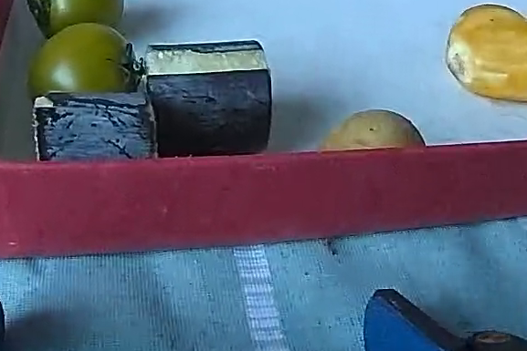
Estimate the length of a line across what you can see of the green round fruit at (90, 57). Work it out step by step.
True size ≈ 3.1 cm
Opposite edges: (32, 61), (133, 55)
Size in pixels = √((133 − 32)² + (61 − 55)²) = 101 px
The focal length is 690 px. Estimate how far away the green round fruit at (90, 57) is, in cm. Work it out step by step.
Depth = focal length × true size ÷ size in pixels = 690 × 3.1 ÷ 101 = 21.2 cm
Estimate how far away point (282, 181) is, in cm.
16.6
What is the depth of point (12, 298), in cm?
16.9
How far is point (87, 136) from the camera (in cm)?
16.8
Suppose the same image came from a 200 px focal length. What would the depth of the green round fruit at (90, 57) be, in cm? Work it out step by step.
Depth = focal length × true size ÷ size in pixels = 200 × 3.1 ÷ 101 = 6.1 cm
